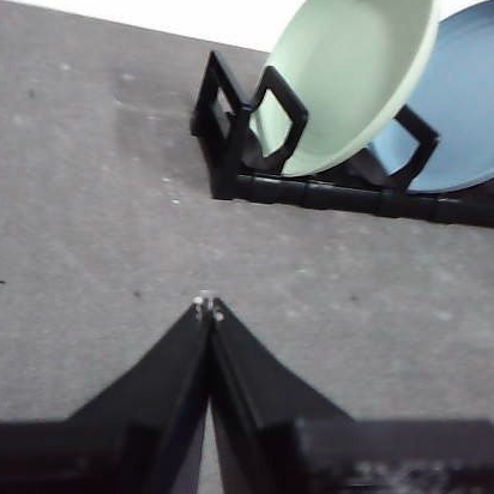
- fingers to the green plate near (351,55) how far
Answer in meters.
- 0.384 m
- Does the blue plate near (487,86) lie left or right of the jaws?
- Right
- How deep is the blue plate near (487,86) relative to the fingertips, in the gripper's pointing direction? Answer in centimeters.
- 37.4 cm
